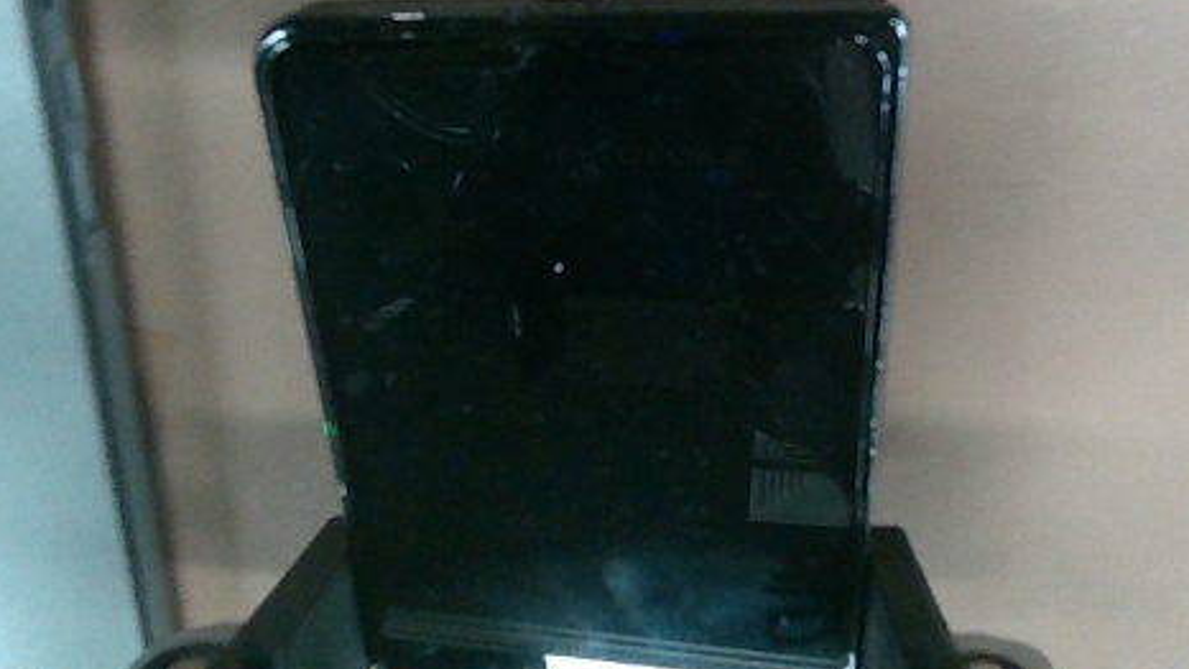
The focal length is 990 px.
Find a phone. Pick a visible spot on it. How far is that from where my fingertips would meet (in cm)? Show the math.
Where the fingertips would meet: at (625, 560), depth ~ 16.4 cm
Phone: at (590, 223), depth ~ 11.6 cm
Ahead = object depth - fingertip depth = 11.6 - 16.4 = -4.8 cm
Right of the fingertips ~ -0.1 cm
Down from the fingertips ~ -5.7 cm
Total distance = sqrt(ahead**2 + right**2 + down**2) = sqrt((-4.8)**2 + (-0.1)**2 + (-5.7)**2) = 7.5 cm
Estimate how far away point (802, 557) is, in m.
0.132
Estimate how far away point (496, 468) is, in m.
0.130
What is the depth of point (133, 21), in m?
0.131
